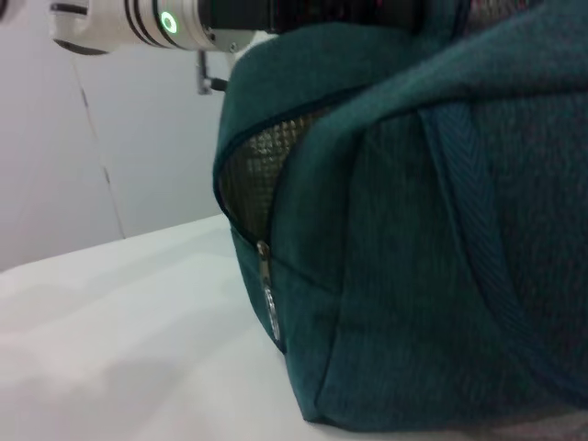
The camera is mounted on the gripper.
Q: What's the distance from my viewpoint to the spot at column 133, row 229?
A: Depth: 1.28 metres.
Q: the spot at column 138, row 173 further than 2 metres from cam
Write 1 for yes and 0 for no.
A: 0
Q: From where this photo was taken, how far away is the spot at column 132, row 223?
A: It's 1.28 metres away.
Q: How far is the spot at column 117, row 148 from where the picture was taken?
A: Depth: 1.22 metres.
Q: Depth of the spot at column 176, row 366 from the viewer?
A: 0.38 metres or so.
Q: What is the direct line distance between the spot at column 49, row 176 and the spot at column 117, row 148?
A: Roughly 0.15 metres in a straight line.
